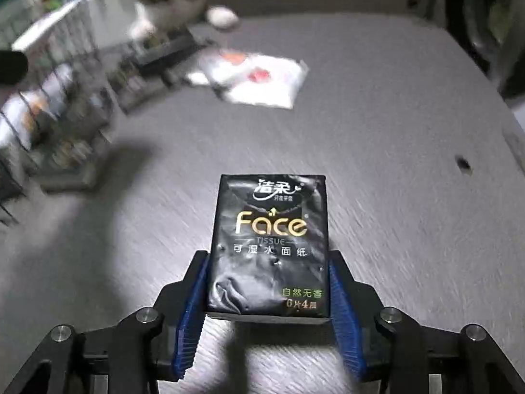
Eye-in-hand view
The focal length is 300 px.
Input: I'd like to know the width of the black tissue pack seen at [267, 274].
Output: 1.8 in
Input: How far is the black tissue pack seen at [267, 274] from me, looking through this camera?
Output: 4.1 in
